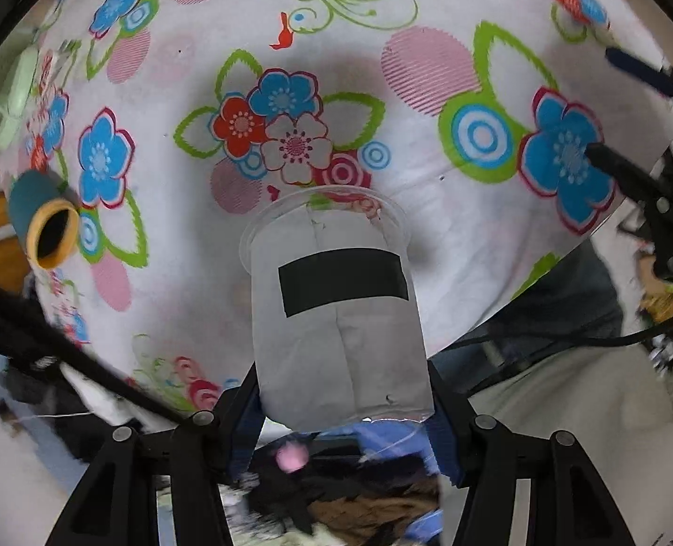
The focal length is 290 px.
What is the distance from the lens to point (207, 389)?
21.7cm

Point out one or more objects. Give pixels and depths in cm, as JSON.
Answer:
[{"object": "flowered tablecloth", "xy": [433, 158], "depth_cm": 14.4}, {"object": "cup", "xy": [339, 318], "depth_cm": 8.2}]

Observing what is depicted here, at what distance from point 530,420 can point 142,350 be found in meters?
0.418

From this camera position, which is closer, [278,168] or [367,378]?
[367,378]

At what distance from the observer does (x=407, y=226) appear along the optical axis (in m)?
0.157

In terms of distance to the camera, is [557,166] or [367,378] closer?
[367,378]

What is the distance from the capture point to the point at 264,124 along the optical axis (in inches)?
5.89

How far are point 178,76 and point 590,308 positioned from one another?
0.477m

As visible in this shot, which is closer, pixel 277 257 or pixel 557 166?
pixel 277 257

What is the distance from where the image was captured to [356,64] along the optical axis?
132mm

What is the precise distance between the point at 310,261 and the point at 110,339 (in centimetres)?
26.6

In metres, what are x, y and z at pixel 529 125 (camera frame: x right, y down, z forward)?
(0.114, -0.090, 0.127)

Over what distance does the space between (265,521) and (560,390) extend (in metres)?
0.959

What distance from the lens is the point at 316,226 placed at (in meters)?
0.099

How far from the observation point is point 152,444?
2.43 inches

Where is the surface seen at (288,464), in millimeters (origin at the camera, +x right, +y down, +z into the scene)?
(-129, 501, 635)

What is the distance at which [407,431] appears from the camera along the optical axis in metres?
0.607

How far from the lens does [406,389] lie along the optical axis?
0.250 ft
